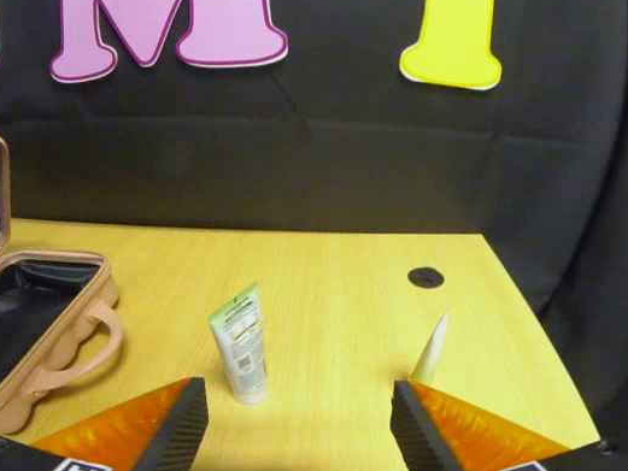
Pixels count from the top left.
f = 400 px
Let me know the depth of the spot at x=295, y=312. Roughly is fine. 50 centimeters
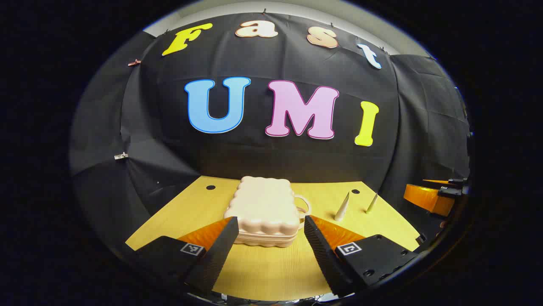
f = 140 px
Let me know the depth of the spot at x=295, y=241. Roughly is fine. 37 centimeters
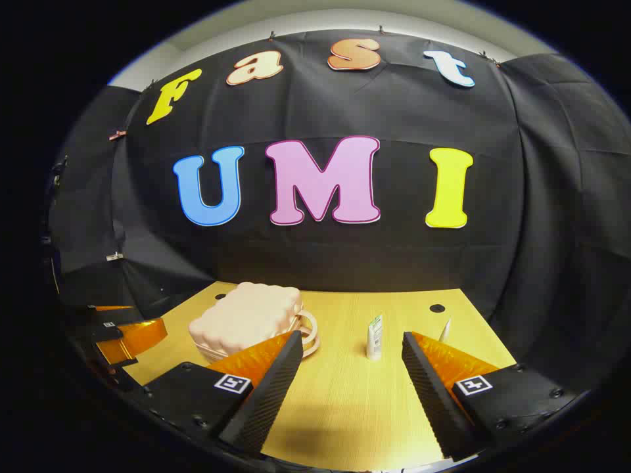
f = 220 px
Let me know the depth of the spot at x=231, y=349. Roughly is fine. 35 centimeters
